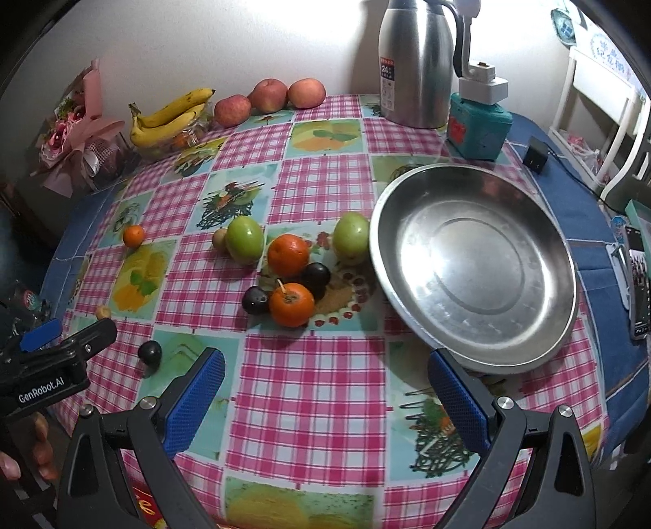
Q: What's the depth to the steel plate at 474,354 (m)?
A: about 0.169 metres
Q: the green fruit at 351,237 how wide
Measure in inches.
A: about 1.3 inches
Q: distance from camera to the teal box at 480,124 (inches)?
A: about 9.5 inches
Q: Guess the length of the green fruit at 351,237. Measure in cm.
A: about 5.1 centimetres
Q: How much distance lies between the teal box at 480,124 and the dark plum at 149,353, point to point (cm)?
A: about 47.8 centimetres
